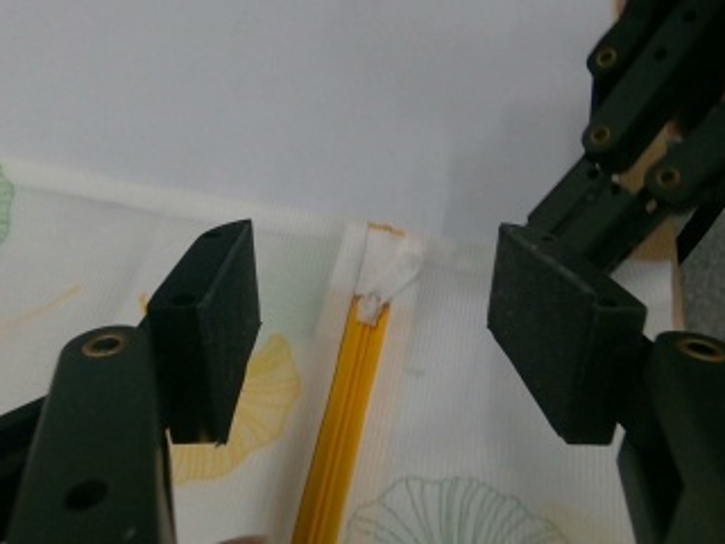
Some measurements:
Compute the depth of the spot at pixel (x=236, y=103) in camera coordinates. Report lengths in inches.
7.8 in.
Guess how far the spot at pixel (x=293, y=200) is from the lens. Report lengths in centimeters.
17.4 cm.
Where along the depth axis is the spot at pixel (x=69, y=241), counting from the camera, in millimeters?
159 mm.
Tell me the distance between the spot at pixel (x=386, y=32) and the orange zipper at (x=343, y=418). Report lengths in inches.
7.1 in.
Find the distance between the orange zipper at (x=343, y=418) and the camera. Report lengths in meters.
0.135 m.
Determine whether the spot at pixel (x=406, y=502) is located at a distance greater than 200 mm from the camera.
No.
